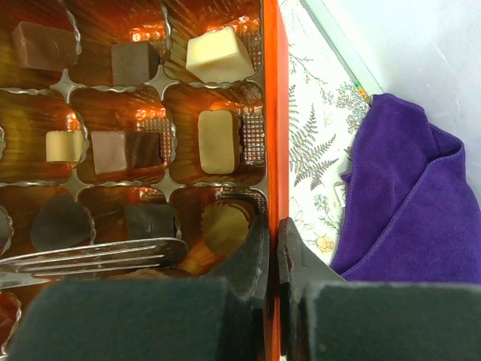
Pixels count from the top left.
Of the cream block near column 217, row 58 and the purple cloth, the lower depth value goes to the cream block.
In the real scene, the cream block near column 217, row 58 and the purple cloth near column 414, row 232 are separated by twenty-six centimetres, point to point.
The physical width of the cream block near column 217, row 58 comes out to three centimetres.
